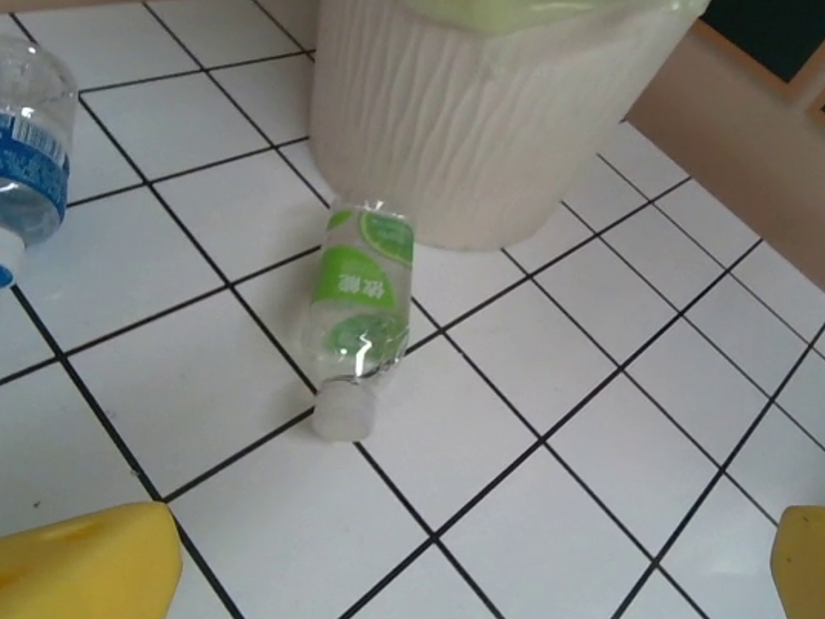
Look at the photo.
How far forward of the tool tip is the bin near (470,95), along the tool axis?
30.2 cm
What move in the plane normal to the approach direction makes the tool tip face the bin near (470,95) head-on?
left 0.1 cm / up 2.9 cm
